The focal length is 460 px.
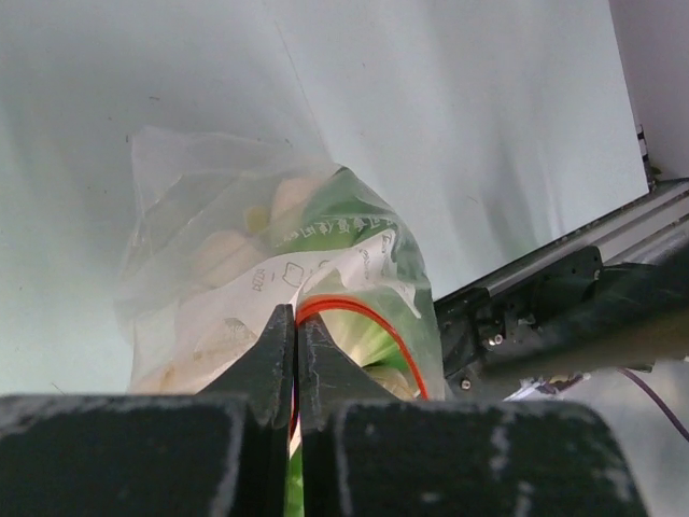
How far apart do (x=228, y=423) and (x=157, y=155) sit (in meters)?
0.342

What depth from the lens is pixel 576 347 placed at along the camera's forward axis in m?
0.147

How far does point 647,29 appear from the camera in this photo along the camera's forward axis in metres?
0.617

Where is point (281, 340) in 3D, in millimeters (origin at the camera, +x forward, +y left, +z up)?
(108, 15, -19)

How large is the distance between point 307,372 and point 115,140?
0.988 feet

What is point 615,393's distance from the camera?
59.2 cm

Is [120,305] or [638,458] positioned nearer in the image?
[120,305]

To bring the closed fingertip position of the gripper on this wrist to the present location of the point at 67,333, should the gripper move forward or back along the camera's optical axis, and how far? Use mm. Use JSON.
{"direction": "forward", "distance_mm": 160}

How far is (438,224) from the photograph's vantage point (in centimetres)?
46.4

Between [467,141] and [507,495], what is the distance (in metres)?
0.481

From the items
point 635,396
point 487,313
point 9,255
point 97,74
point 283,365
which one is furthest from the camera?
point 635,396

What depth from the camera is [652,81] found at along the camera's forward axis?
2.083 feet

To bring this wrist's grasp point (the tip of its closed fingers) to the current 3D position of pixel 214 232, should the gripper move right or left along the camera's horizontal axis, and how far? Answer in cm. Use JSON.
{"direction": "left", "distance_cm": 8.6}

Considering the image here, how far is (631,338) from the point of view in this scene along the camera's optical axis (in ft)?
0.459

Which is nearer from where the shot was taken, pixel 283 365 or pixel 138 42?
pixel 283 365

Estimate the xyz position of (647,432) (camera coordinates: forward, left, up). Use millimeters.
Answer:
(624, -385, -223)

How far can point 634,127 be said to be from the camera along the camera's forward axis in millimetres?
609

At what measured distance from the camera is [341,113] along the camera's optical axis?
0.410 m

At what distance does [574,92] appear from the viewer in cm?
55.2

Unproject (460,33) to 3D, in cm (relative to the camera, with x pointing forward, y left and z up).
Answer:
(47.2, -11.4, 22.4)

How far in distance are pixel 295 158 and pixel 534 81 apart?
30.1 cm

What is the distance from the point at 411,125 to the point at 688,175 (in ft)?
1.457

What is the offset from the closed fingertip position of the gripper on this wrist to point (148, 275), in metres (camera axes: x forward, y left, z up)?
(0.184, 0.131, 0.007)

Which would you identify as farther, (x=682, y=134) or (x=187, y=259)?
(x=682, y=134)

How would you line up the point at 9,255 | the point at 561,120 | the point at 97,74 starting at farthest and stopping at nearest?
the point at 561,120
the point at 97,74
the point at 9,255

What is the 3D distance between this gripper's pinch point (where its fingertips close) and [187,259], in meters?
0.221

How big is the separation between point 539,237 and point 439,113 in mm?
184
